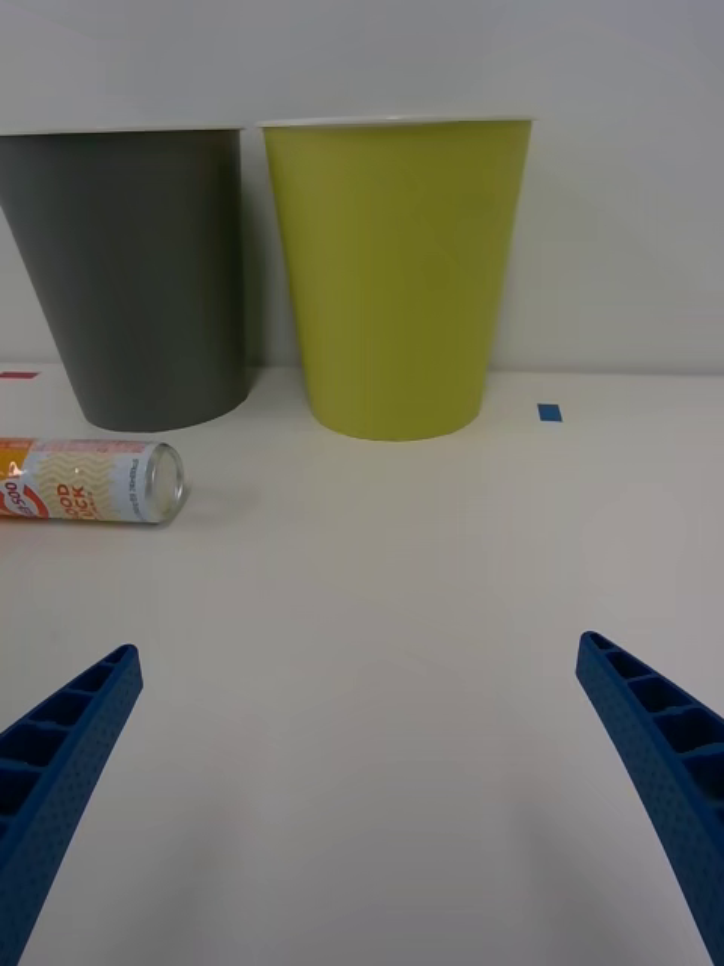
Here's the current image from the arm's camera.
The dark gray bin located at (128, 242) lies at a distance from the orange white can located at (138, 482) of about 185 millimeters.
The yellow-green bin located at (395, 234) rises 224 millimeters from the work surface.
